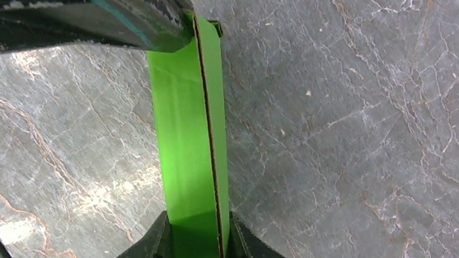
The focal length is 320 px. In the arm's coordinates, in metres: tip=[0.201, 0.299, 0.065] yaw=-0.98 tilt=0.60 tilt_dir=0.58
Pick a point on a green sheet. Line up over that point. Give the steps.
Green sheet: pixel (185, 77)
Going straight down, the gripper lands at: (200, 215)
Offset right in the image ≈ -0.005 m
Offset up in the image ≈ 0.061 m
Image right, in the arm's axes = (cos(yaw), sin(yaw)) = (cos(-0.98), sin(-0.98)) = (0.557, -0.830)
Image up, in the arm's axes = (-sin(yaw), cos(yaw)) = (0.830, 0.557)
Move = offset right · image right + offset up · image up = -0.005 · (0.557, -0.830) + 0.061 · (0.830, 0.557) = (0.048, 0.038) m
New position = tip + move = (0.201, 0.299) + (0.048, 0.038) = (0.249, 0.337) m
Distance to move = √(0.048² + 0.038²) = 0.061 m
Lined up already (within 0.02 m)? 0.061 ≥ 0.02, so no
